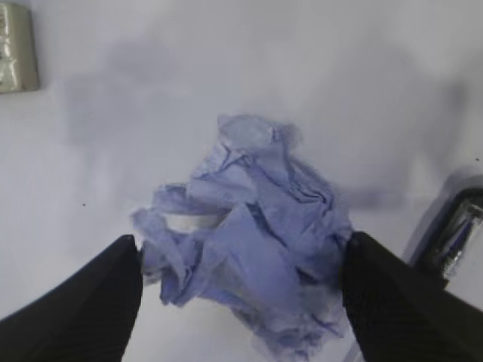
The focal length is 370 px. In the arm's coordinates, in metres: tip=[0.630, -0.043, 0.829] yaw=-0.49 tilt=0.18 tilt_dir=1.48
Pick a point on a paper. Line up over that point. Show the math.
Paper: pixel (256, 227)
Spot straight below the gripper: (239, 244)
Offset right in the image ≈ 0.006 m
Offset up in the image ≈ 0.008 m
Image right, in the arm's axes = (cos(yaw), sin(yaw)) = (cos(-0.49), sin(-0.49)) = (0.882, -0.471)
Image up, in the arm's axes = (-sin(yaw), cos(yaw)) = (0.471, 0.882)
Move = offset right · image right + offset up · image up = 0.006 · (0.882, -0.471) + 0.008 · (0.471, 0.882) = (0.009, 0.004) m
Goal = tip + move = (0.630, -0.043) + (0.009, 0.004) = (0.639, -0.039) m
Distance to move = √(0.009² + 0.004²) = 0.010 m
Lined up to begin with (within 0.02 m)? 0.010 < 0.02, so yes
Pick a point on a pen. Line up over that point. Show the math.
Pen: pixel (453, 234)
Spot straight below the gripper: (239, 244)
Offset right in the image ≈ 0.080 m
Offset up in the image ≈ -0.006 m, after correcting for the viewing angle (in raw pixels, the point is above the landing spot)
Image right, in the arm's axes = (cos(yaw), sin(yaw)) = (cos(-0.49), sin(-0.49)) = (0.882, -0.471)
Image up, in the arm's axes = (-sin(yaw), cos(yaw)) = (0.471, 0.882)
Move = offset right · image right + offset up · image up = 0.080 · (0.882, -0.471) + (-0.006) · (0.471, 0.882) = (0.068, -0.043) m
Goal = tip + move = (0.630, -0.043) + (0.068, -0.043) = (0.698, -0.086) m
Distance to move = √(0.068² + (-0.043)²) = 0.080 m
Lined up to begin with (within 0.02 m)? 0.080 ≥ 0.02, so no
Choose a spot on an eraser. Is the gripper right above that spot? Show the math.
Eraser: pixel (15, 49)
Spot straight below the gripper: (239, 244)
Offset right in the image ≈ -0.083 m
Offset up in the image ≈ 0.061 m
Image right, in the arm's axes = (cos(yaw), sin(yaw)) = (cos(-0.49), sin(-0.49)) = (0.882, -0.471)
Image up, in the arm's axes = (-sin(yaw), cos(yaw)) = (0.471, 0.882)
Move = offset right · image right + offset up · image up = -0.083 · (0.882, -0.471) + 0.061 · (0.471, 0.882) = (-0.044, 0.093) m
Goal = tip + move = (0.630, -0.043) + (-0.044, 0.093) = (0.586, 0.050) m
Distance to move = √((-0.044)² + 0.093²) = 0.103 m
Lined up (within 0.02 m)? 0.103 ≥ 0.02, so no
